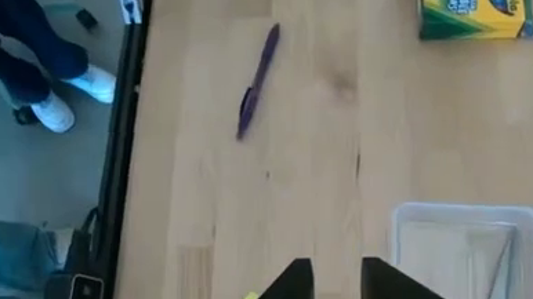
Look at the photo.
Measured only along the gripper's pointing direction, how far away from the fingertips is the yellow-green crayon box located at (474, 0), in inches? Leave out the unit.
Answer:
15.6
What side-to-side motion aligns the claw with the yellow-green crayon box located at (474, 0), in inches?
Answer:
right by 6.7
